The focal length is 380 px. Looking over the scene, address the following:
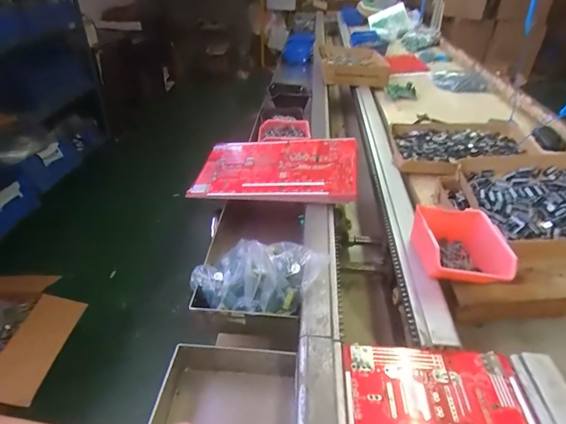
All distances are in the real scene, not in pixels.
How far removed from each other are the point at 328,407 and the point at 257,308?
156 mm

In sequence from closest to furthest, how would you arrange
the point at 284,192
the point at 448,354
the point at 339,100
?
the point at 448,354 → the point at 284,192 → the point at 339,100

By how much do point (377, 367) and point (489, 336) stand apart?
28.2cm

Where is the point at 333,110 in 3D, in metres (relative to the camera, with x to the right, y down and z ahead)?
(0.194, -0.390, 1.445)

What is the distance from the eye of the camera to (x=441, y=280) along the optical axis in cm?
57.8

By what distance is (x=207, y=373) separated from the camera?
49.0 cm

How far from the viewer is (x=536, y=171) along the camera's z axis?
2.295ft

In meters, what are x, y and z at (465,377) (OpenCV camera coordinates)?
(0.212, 0.192, 0.439)

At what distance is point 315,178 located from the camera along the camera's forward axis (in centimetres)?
71.3

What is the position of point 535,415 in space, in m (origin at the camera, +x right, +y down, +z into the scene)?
(0.270, 0.218, 0.404)

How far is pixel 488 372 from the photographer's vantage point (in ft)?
1.454

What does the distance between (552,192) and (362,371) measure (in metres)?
0.481

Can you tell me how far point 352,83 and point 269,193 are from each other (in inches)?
26.63

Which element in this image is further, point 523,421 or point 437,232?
point 437,232

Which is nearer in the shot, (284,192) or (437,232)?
(437,232)

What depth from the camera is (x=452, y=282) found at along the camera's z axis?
0.574 m

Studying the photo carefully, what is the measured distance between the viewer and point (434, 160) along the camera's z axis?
2.717 feet

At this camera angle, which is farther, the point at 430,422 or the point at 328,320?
the point at 328,320

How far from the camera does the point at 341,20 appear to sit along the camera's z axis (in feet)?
7.133

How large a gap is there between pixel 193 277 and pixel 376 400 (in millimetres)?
292

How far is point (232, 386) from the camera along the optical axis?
1.572 feet

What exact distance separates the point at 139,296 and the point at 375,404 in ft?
4.219

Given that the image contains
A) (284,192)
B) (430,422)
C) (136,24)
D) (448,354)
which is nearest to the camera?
(430,422)
